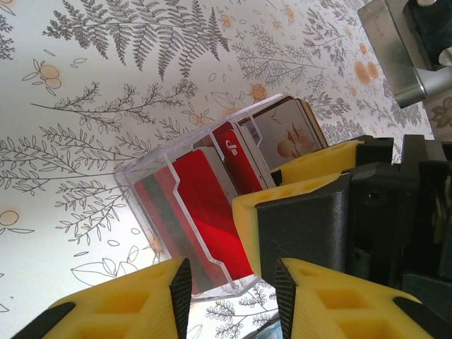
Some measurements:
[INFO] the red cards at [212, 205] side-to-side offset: 11mm left
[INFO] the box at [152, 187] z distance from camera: 174mm
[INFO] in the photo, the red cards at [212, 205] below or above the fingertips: Above
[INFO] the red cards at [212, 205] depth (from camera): 157mm
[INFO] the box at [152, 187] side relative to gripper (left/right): Left
